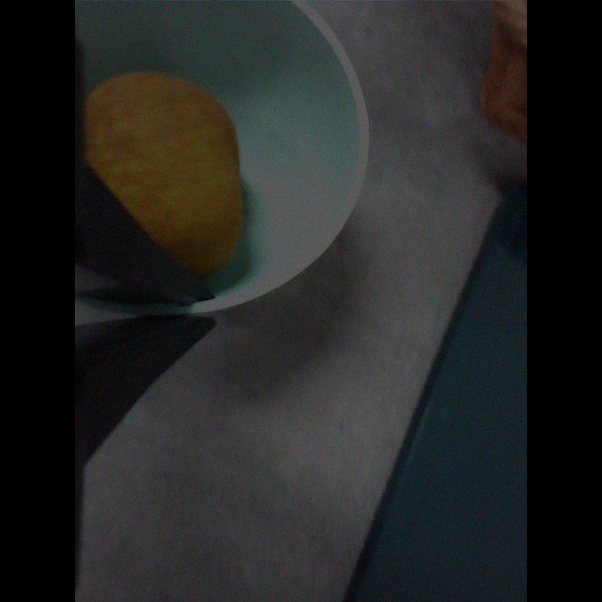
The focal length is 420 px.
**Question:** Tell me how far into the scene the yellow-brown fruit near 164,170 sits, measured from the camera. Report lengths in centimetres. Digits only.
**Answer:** 12.0

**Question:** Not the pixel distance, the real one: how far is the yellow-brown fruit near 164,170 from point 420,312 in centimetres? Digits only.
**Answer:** 11.5

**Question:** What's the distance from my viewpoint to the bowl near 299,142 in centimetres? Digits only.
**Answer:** 16.1

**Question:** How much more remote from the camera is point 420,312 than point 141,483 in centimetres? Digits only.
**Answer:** 3.7

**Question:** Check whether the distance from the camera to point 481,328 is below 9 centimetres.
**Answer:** No

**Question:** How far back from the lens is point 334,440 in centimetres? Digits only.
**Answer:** 16.0

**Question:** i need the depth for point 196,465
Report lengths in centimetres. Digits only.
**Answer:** 14.9

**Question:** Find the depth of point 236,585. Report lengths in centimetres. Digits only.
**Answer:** 14.1

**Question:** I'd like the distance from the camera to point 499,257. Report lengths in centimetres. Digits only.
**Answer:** 19.1

